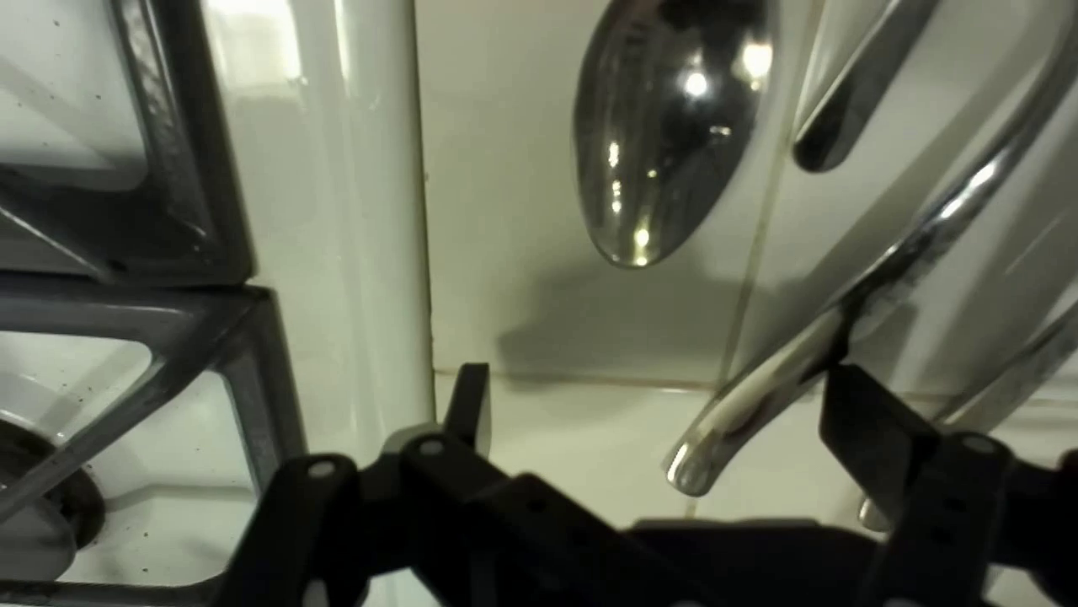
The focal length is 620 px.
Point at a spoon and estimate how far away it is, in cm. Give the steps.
Pixel: (674, 127)
Opposite edges: (573, 111), (747, 142)
Span in pixels = sqrt((747 - 573)**2 + (142 - 111)**2) = 177 px
True span ~ 3.4 cm
Distance = focal length * true span / span in pixels = 620 * 3.4 / 177 = 11.9 cm
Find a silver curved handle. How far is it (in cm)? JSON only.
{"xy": [758, 397], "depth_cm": 15.8}
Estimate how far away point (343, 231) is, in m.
0.152
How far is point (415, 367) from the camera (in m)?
0.174
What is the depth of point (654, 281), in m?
0.154
